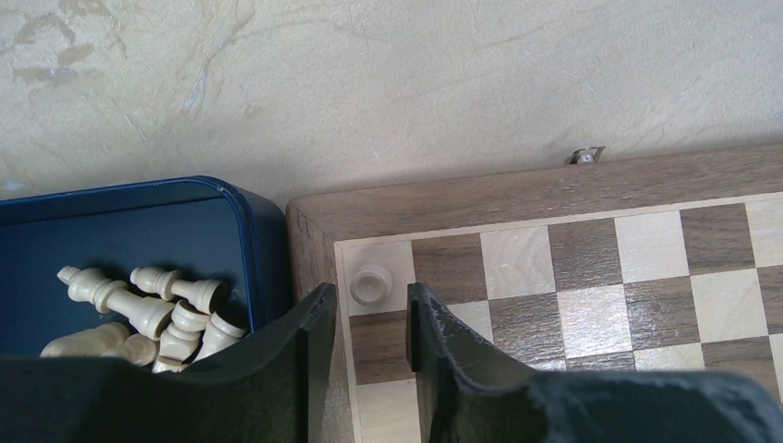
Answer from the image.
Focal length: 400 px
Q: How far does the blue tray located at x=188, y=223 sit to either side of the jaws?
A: Left by 3.8 inches.
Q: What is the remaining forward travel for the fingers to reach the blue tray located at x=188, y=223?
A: 2.0 inches.
